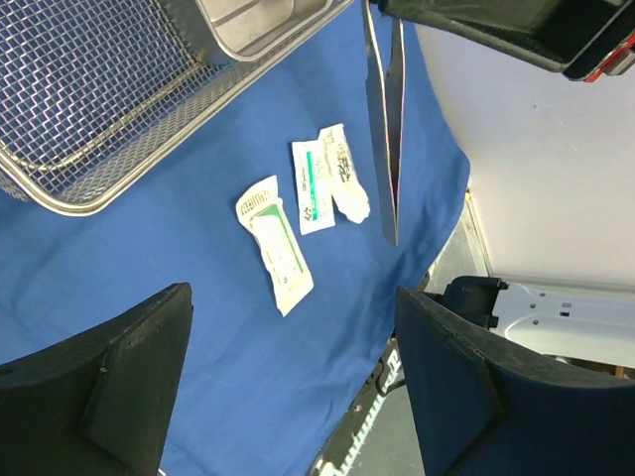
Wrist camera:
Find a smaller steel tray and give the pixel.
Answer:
250,20
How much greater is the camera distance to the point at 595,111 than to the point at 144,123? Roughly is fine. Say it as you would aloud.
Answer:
twenty-eight centimetres
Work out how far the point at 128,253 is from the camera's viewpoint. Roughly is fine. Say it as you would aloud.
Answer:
thirty centimetres
